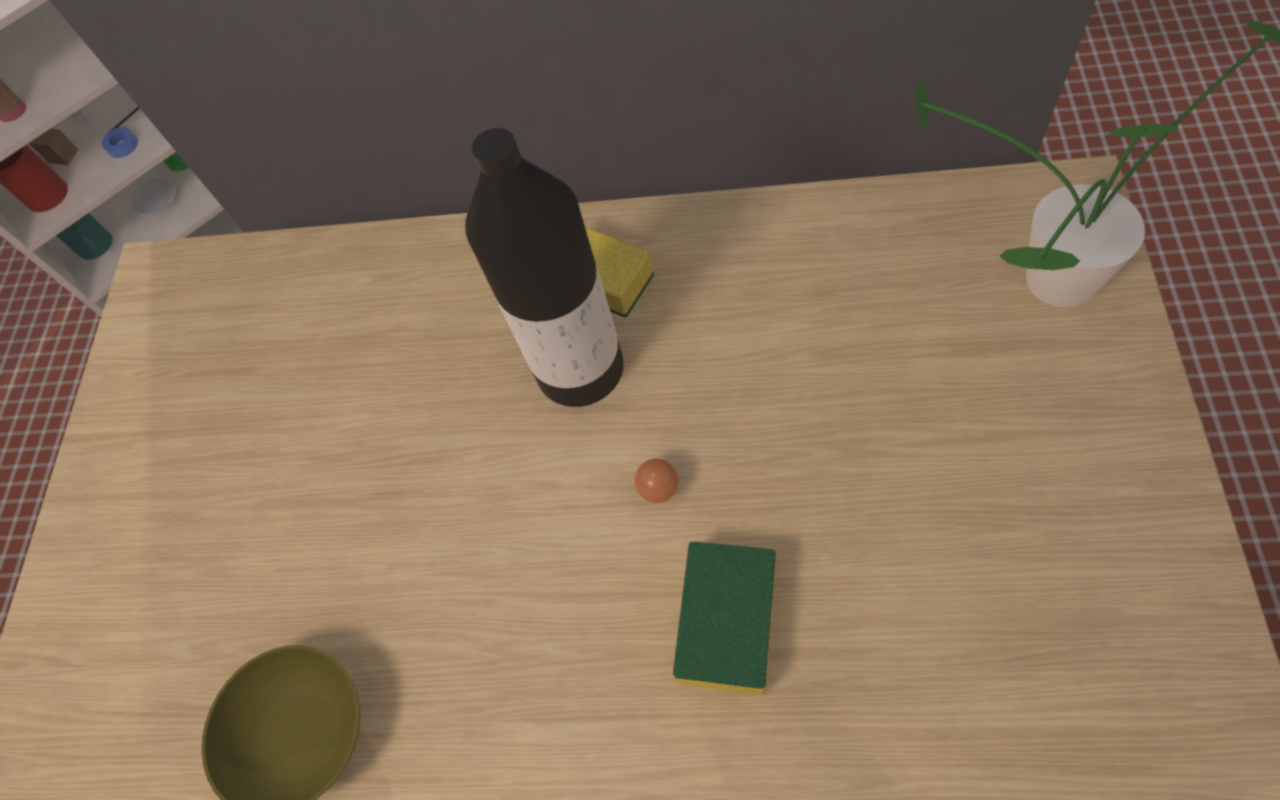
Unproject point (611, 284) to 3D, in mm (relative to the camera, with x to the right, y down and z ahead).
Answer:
(-28, -112, 876)

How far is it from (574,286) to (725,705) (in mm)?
356

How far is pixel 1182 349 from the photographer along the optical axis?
1659 millimetres

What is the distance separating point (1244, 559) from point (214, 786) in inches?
33.00

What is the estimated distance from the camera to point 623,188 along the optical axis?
4.049ft

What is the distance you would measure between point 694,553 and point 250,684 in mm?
390

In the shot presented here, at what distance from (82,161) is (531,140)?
111.3 centimetres

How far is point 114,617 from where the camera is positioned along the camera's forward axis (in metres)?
0.83

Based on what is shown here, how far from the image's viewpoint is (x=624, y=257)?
0.89 m

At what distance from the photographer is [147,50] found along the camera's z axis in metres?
1.02

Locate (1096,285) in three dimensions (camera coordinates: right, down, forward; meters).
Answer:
(0.407, -0.102, 0.804)

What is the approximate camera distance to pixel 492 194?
630 millimetres

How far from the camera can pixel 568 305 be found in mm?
719

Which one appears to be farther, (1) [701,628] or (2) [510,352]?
(2) [510,352]

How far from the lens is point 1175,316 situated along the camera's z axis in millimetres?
1691

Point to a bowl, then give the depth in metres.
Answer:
(281,727), 0.758 metres

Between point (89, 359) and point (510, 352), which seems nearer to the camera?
point (510, 352)

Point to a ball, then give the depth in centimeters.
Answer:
(656,480), 77.8 centimeters
